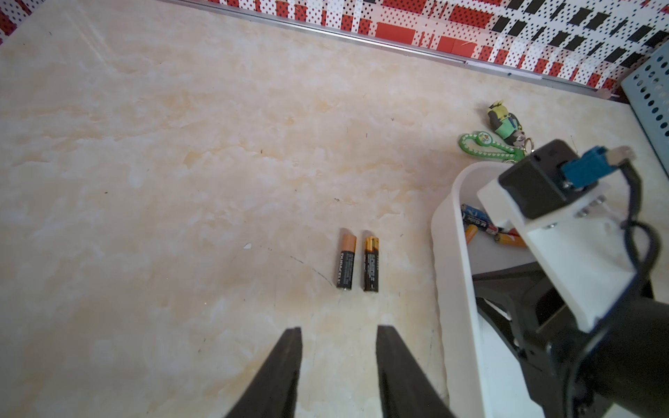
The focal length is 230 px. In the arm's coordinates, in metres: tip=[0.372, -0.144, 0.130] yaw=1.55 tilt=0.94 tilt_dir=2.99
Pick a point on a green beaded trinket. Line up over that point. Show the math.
Green beaded trinket: pixel (488, 145)
Spot straight below the gripper: (313, 335)
Error right in the image ≈ 0.227 m
Error up in the image ≈ 0.214 m
Image right, in the arm's axes = (cos(yaw), sin(yaw)) = (cos(1.55), sin(1.55)) = (0.021, 1.000)
Image up, in the arm's axes = (-sin(yaw), cos(yaw)) = (-1.000, 0.021)
Move = error right · image right + error up · image up = 0.227 · (0.021, 1.000) + 0.214 · (-1.000, 0.021) = (-0.209, 0.231) m
Target = tip + move = (0.372, -0.144) + (-0.209, 0.231) = (0.163, 0.087) m
Distance to move = √((-0.209)² + 0.231²) = 0.312 m
Already lined up (within 0.02 m)? 0.312 ≥ 0.02, so no
